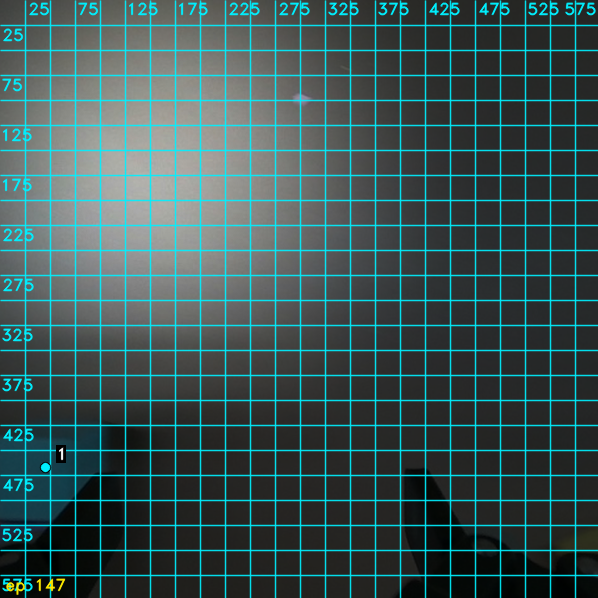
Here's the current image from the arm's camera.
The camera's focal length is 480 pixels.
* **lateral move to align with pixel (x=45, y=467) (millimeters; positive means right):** -164
